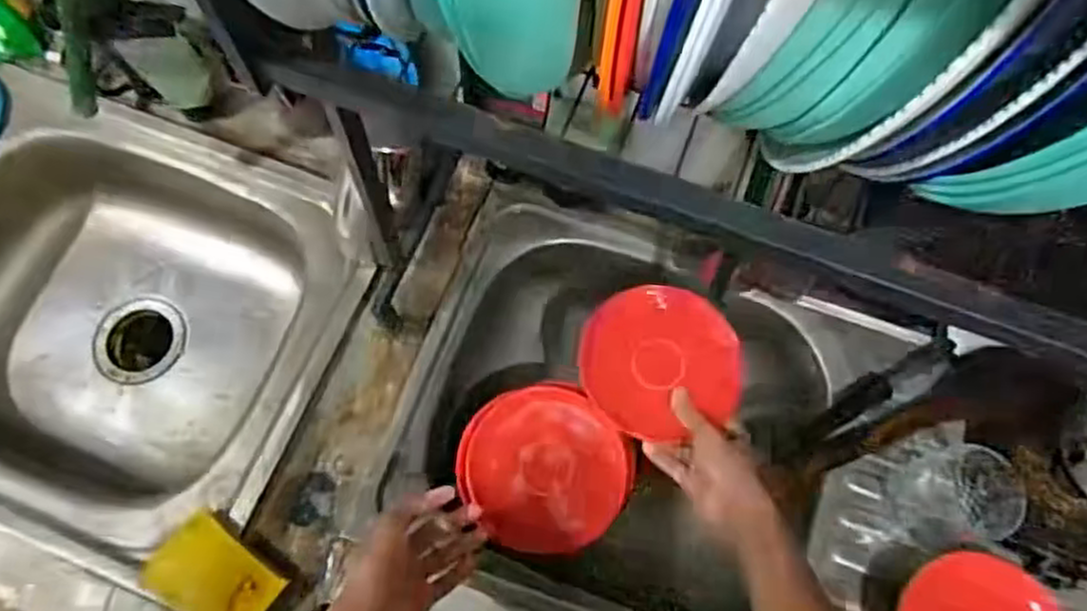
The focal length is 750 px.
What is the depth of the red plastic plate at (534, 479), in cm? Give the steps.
Edges: (454, 468), (635, 468)
True size ~ 18.1 cm
Apparent size = 635 - 454 = 181 px
Depth = focal length * true size / apparent size = 750 * 18.1 / 181 = 75.0 cm
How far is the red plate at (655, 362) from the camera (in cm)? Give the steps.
Edges: (577, 363), (743, 363)
True size ~ 16.6 cm
Apparent size = 743 - 577 = 166 px
Depth = focal length * true size / apparent size = 750 * 16.6 / 166 = 75.0 cm
